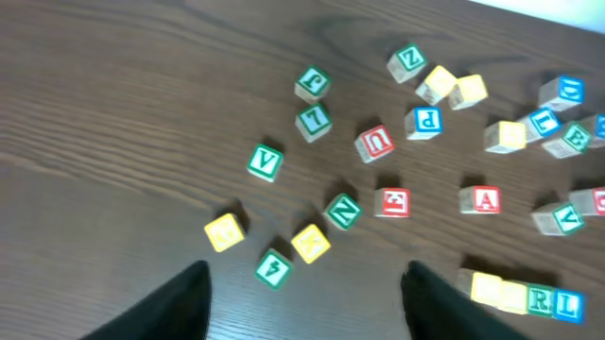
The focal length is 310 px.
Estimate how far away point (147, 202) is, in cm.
34.3
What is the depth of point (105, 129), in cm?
35.4
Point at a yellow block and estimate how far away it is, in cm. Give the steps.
Location: (513, 296)
Opposite edges: (512, 312), (516, 283)
Apparent size = sqrt((516 - 512)**2 + (312 - 283)**2) = 29 px
Actual size ~ 3.0 cm
Distance from the camera = focal length * actual size / apparent size = 310 * 3.0 / 29 = 32.1 cm
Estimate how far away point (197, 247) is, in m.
0.34
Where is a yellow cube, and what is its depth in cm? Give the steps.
Location: (223, 229)
Opposite edges: (209, 240), (239, 224)
Apparent size = sqrt((239 - 209)**2 + (240 - 224)**2) = 34 px
Actual size ~ 3.4 cm
Distance from the camera = focal length * actual size / apparent size = 310 * 3.4 / 34 = 31.0 cm
